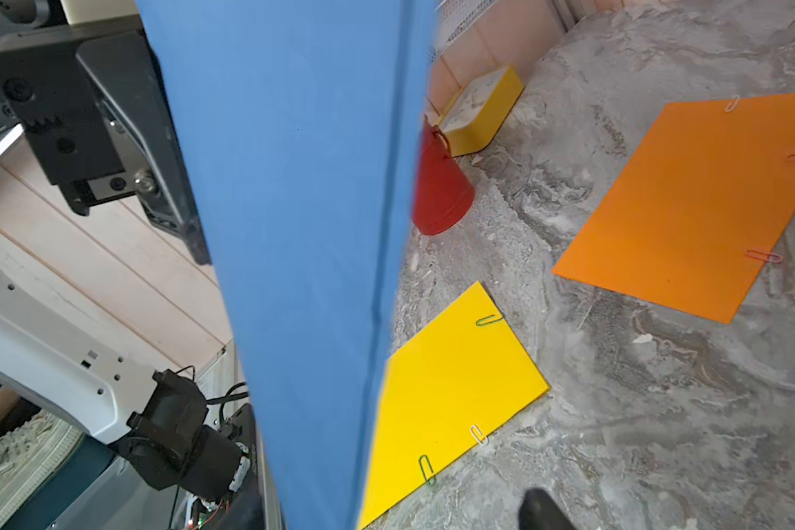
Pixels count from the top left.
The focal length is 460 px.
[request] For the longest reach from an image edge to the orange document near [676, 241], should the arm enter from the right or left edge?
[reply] left
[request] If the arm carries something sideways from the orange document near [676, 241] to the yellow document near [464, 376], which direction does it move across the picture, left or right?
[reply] left
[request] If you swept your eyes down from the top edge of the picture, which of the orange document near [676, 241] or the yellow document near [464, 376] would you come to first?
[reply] the orange document
